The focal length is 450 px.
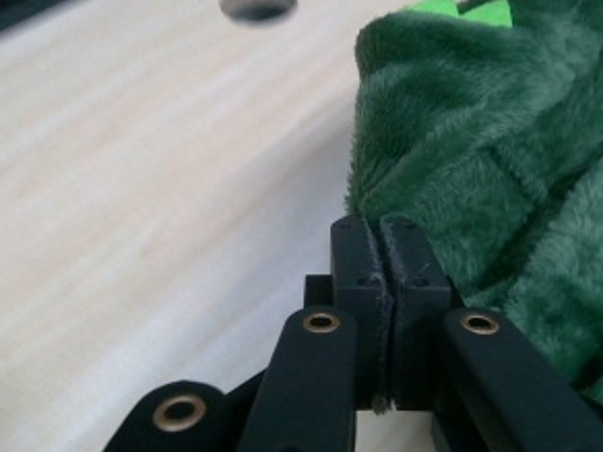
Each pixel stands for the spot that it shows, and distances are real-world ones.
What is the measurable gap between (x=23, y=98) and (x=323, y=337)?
0.26m

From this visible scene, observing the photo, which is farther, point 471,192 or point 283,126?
point 283,126

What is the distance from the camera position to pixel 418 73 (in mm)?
113

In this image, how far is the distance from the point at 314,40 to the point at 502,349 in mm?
246

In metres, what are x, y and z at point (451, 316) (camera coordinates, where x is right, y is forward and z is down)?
(0.024, 0.070, 0.015)

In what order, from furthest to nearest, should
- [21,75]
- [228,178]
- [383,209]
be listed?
[21,75], [228,178], [383,209]

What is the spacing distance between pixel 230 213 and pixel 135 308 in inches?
2.25

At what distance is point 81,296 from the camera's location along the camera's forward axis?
19.3 centimetres

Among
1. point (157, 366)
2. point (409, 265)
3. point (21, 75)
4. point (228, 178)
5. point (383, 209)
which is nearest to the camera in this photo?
point (409, 265)

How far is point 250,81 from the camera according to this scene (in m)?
0.25

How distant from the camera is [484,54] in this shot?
0.11 m

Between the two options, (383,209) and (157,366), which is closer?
(383,209)

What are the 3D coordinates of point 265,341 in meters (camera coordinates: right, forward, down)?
(-0.014, 0.179, 0.046)

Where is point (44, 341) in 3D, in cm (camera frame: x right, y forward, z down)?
(-10.1, 18.4, 4.6)

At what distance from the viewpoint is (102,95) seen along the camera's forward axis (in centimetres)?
25.3

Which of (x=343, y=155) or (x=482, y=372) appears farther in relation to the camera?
(x=343, y=155)

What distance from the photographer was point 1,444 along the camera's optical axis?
6.52 inches

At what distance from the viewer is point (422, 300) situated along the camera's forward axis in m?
0.07

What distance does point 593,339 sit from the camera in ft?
0.44

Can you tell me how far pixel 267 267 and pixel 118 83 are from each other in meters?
0.15

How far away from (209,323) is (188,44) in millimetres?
176

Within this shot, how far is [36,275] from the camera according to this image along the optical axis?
199 millimetres

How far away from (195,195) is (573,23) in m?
0.17
